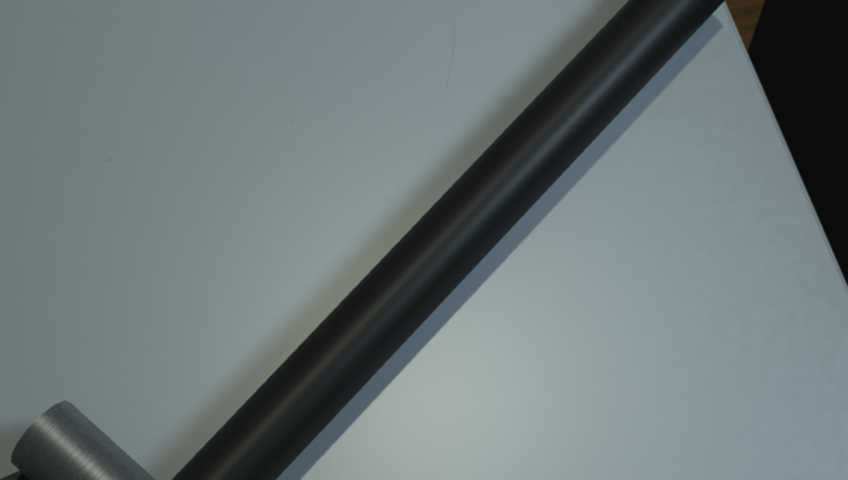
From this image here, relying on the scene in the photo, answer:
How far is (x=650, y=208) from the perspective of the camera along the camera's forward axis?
0.763 metres

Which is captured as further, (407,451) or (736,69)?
(736,69)

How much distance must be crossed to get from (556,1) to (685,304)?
121 mm

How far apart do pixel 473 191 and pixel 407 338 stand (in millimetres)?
53

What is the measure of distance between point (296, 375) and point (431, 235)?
65 millimetres

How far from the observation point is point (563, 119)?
744 mm

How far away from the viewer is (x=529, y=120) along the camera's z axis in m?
0.745

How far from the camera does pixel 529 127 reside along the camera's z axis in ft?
2.439

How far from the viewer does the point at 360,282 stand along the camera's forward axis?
0.730 metres

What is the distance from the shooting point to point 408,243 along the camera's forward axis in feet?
2.396

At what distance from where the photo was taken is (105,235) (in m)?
0.758

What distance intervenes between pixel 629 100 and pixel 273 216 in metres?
0.128

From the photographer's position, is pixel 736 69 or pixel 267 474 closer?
pixel 267 474

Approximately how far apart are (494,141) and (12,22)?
17.9cm

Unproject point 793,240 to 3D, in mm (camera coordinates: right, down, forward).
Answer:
(126, 0, 759)

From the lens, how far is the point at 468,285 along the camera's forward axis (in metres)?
0.752

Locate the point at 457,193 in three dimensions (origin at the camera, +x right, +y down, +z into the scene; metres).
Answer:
(0.011, -0.015, 0.736)

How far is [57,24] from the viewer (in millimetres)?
785

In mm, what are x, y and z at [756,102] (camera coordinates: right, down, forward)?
(116, -48, 776)
